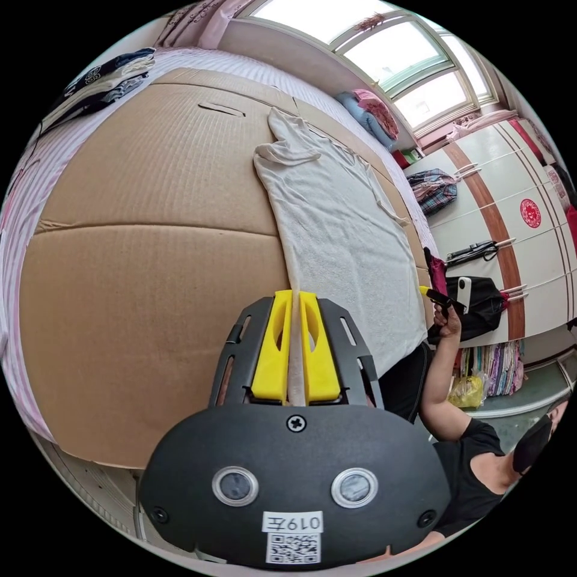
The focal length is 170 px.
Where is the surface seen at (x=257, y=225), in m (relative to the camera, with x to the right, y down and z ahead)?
(-0.057, -0.117, 0.277)

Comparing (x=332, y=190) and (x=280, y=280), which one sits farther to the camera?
(x=332, y=190)

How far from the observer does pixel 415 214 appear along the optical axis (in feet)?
4.19

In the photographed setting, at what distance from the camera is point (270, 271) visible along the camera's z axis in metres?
0.27

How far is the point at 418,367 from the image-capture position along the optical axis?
642 mm

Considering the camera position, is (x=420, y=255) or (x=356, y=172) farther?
(x=420, y=255)

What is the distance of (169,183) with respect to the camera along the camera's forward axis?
0.652 feet

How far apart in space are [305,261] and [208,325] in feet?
0.65

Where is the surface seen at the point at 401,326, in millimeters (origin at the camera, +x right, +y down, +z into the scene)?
(392, 116, 520)

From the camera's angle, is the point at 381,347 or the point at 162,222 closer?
the point at 162,222

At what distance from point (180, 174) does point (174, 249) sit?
0.490 feet

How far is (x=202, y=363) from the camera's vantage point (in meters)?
0.19

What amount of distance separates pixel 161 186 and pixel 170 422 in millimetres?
345

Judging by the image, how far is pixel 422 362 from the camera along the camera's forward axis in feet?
2.13

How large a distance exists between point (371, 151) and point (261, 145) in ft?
3.99

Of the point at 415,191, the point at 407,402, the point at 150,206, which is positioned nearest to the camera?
the point at 150,206

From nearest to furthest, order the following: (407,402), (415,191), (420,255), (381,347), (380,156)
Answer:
(381,347), (407,402), (420,255), (380,156), (415,191)

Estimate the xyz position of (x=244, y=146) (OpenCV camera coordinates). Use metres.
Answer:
(-0.107, -0.345, 0.302)

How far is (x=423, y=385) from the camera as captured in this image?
1.906 feet

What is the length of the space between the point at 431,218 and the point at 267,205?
125.60 inches

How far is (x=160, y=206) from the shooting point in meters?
0.19

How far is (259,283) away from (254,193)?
0.18 m

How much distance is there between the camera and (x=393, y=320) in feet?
1.62
